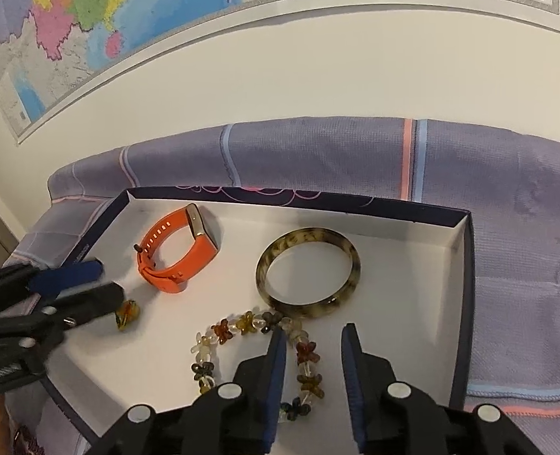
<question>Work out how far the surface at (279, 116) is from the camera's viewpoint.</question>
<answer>around 0.259 m</answer>
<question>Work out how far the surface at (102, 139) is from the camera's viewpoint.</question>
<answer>around 0.373 m</answer>
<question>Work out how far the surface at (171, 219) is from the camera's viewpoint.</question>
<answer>around 0.233 m</answer>
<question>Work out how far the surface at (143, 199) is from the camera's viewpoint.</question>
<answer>around 0.271 m</answer>
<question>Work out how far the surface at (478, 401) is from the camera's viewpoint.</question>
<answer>around 0.096 m</answer>
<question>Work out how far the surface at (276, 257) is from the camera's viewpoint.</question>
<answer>around 0.189 m</answer>
